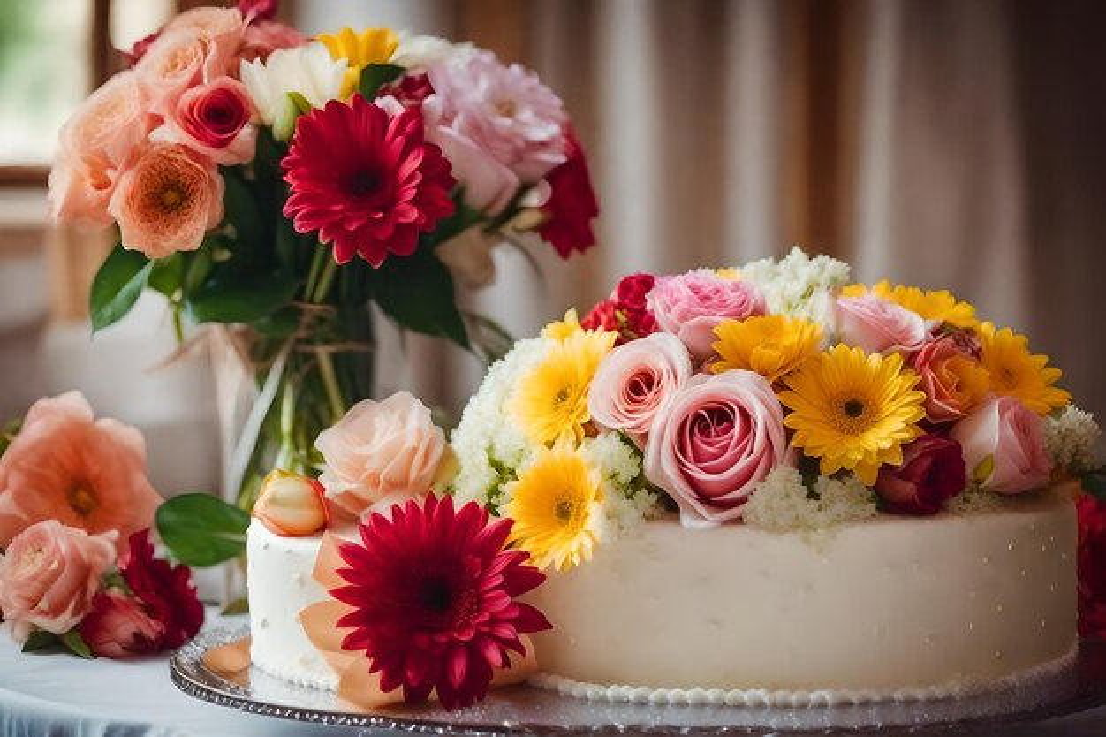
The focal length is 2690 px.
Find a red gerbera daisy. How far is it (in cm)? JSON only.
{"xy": [437, 600], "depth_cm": 133.8}
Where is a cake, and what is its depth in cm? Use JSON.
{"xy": [707, 506], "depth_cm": 132.8}
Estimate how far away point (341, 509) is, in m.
1.436
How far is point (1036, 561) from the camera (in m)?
1.377
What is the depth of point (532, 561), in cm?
134.9
